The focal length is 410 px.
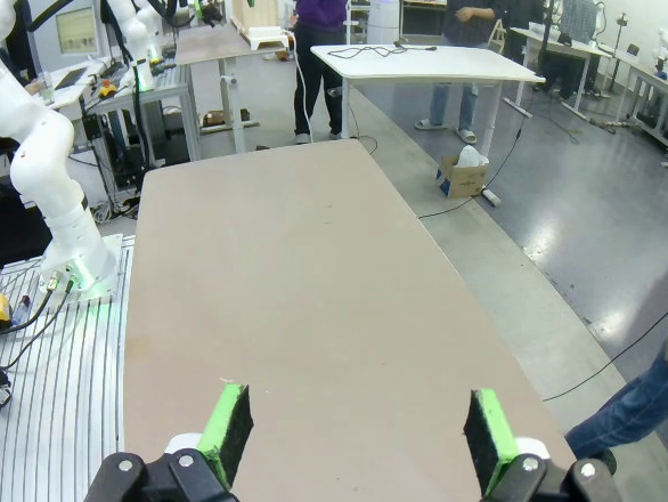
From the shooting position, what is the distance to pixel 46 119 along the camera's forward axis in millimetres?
686

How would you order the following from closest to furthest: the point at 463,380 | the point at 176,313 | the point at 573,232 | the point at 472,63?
the point at 463,380 < the point at 176,313 < the point at 472,63 < the point at 573,232

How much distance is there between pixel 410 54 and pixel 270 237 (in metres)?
1.683

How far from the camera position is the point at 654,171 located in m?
3.111

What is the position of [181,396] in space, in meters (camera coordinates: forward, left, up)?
(0.547, 0.223, -0.211)

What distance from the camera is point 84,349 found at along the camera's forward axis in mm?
759

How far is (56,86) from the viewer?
2.126 m

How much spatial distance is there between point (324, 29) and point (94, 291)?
6.970 feet

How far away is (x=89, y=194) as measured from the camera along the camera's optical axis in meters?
2.223

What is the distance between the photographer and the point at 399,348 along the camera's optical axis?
2.037ft

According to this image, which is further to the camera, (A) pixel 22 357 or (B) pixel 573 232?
(B) pixel 573 232

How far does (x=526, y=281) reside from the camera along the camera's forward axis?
6.574 ft

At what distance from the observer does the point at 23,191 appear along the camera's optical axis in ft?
2.188

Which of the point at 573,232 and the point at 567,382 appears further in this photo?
the point at 573,232

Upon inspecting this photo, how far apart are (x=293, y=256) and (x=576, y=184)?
9.429ft

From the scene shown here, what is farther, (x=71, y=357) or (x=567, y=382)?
(x=567, y=382)

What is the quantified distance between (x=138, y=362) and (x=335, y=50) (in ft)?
6.348

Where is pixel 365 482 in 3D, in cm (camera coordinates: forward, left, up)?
(45.9, -4.0, -28.9)

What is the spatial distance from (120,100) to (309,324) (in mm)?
1960

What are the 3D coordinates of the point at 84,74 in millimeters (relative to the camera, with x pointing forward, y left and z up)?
(2245, 1674, 1206)

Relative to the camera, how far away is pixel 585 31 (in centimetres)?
347.0

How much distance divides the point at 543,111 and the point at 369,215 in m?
4.073

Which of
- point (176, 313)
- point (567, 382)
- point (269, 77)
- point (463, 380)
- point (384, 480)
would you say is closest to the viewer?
point (384, 480)
